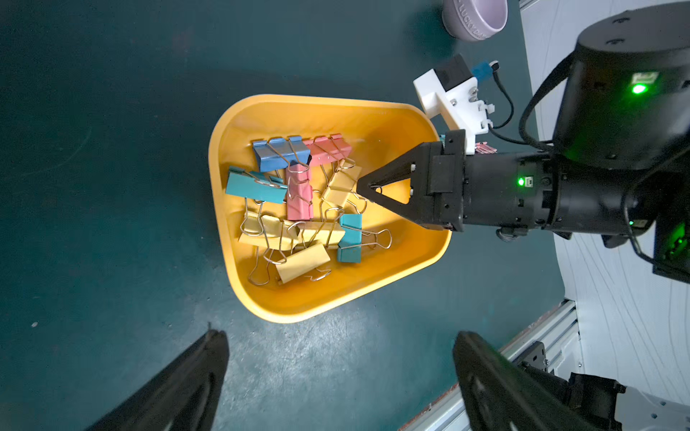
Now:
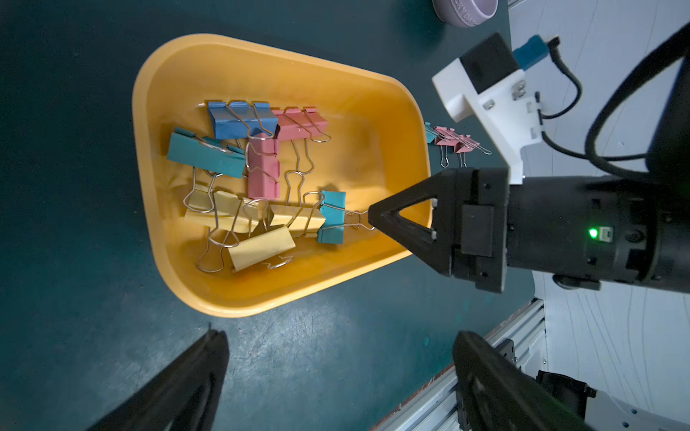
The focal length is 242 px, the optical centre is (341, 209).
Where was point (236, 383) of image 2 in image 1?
[284, 381]
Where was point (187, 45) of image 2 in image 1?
[243, 106]
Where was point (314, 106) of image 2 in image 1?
[339, 133]
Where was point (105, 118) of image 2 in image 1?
[177, 164]
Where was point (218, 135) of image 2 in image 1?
[262, 169]
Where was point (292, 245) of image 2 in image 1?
[327, 258]
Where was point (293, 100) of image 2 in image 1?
[321, 130]
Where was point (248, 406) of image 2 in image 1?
[295, 400]
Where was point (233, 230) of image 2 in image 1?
[280, 248]
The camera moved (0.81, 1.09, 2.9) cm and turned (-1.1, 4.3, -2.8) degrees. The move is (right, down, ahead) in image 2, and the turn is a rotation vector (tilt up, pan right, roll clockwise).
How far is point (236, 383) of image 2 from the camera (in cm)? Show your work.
Match in image 1: (284, 381)
Lens distortion: small, but non-square pixels can throw off triangulation
Estimated depth ≈ 20.1 cm
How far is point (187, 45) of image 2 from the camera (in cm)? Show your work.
Match in image 1: (243, 106)
Lens distortion: small, but non-square pixels can throw off triangulation
Estimated depth ≈ 13.2 cm
